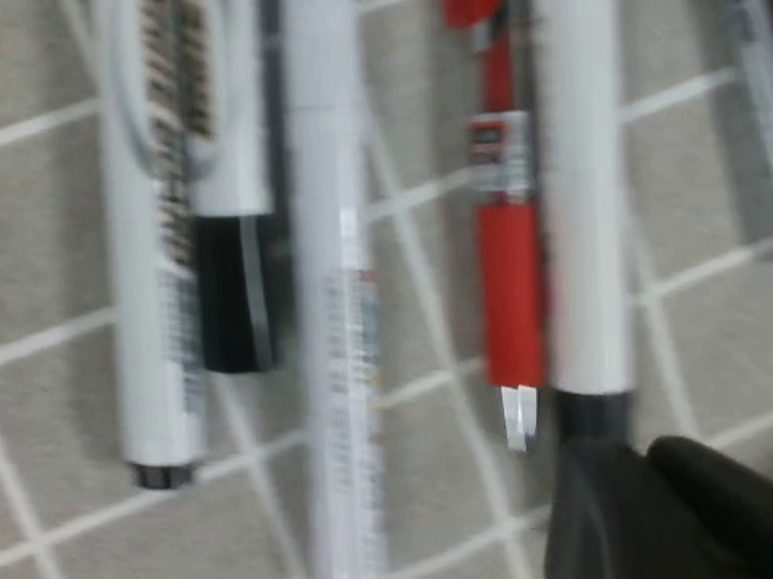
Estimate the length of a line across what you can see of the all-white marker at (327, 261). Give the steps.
True span ≈ 1.5 cm
Endpoints: (295, 263), (372, 259)
Apparent span = √((372 − 295)² + (263 − 259)²) = 77 px
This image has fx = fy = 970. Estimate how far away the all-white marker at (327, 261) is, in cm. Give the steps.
Distance = focal length × true span / apparent span = 970 × 1.5 / 77 = 18.9 cm
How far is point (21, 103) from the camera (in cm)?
18.9
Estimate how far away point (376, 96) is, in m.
0.20
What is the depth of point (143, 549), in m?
0.21
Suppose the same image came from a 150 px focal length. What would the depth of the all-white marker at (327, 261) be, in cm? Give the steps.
Distance = focal length × true span / apparent span = 150 × 1.5 / 77 = 2.9 cm
